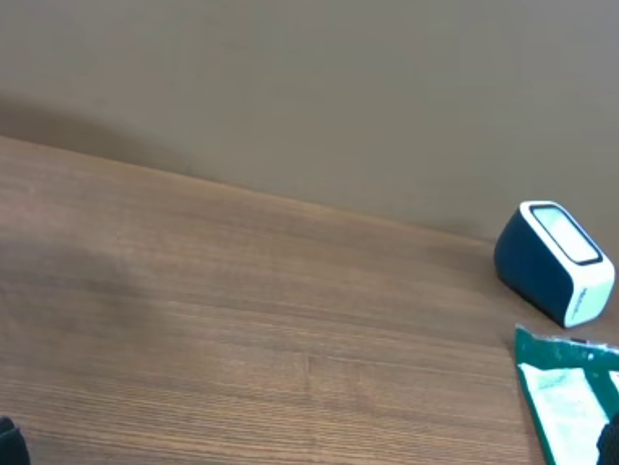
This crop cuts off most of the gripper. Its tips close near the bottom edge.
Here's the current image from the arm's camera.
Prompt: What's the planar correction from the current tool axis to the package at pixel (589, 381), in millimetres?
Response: right by 217 millimetres and down by 206 millimetres

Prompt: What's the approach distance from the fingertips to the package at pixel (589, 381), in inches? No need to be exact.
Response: roughly 11 inches

